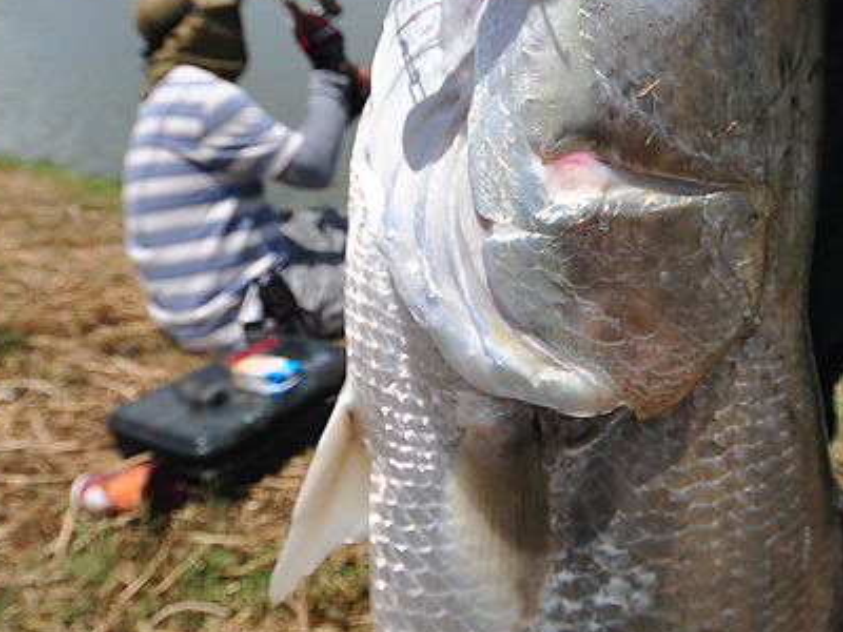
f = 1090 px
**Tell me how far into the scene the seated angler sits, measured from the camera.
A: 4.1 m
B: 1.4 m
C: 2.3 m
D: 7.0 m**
C: 2.3 m

